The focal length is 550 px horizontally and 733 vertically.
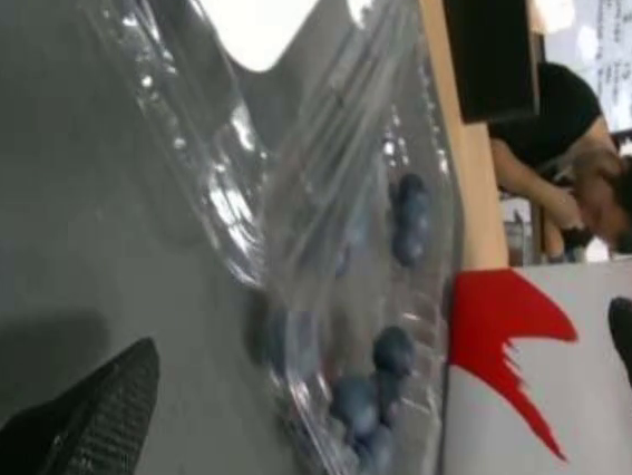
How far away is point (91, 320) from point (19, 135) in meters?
0.032

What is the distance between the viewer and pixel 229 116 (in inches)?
6.88

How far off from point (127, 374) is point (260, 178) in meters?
0.091

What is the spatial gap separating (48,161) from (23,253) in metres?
0.016

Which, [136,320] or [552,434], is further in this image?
[552,434]

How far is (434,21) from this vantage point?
0.500 metres

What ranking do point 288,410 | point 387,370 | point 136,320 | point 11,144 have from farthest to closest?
point 387,370 → point 288,410 → point 136,320 → point 11,144

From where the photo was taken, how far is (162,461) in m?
0.138

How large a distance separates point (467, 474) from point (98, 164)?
0.316 meters

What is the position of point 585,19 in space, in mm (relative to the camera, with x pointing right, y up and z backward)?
(1218, 735, -2484)

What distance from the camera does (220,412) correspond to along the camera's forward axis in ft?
0.535

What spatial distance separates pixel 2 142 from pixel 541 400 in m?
0.353

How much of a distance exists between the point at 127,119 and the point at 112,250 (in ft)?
0.084

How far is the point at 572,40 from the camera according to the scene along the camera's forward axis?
2555 mm

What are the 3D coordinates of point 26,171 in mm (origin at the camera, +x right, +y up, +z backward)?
(-58, 10, -111)

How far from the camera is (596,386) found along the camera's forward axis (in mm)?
357

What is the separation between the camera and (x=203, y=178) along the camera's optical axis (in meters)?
0.162

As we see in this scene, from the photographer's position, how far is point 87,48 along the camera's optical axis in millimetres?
129

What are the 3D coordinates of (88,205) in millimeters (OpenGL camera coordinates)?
(-51, 5, -125)

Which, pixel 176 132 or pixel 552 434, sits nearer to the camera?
pixel 176 132

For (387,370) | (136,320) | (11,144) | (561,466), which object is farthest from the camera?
(561,466)

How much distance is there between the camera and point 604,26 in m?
2.473

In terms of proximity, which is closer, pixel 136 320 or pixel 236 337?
pixel 136 320
